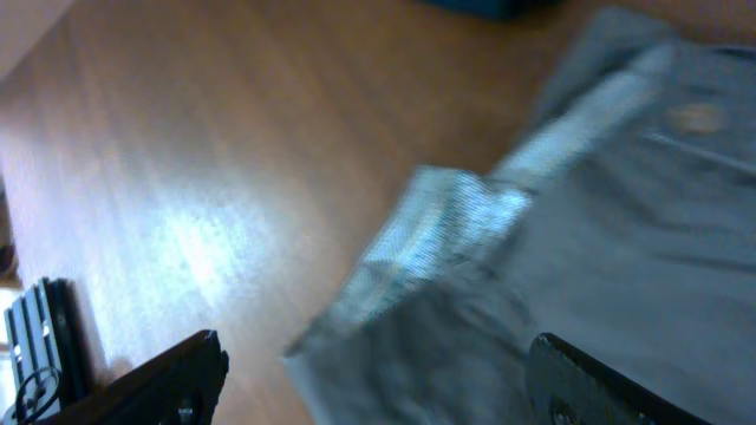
> Is the fabric at <586, 246> inside 3 in of the manipulator's finger tips?
no
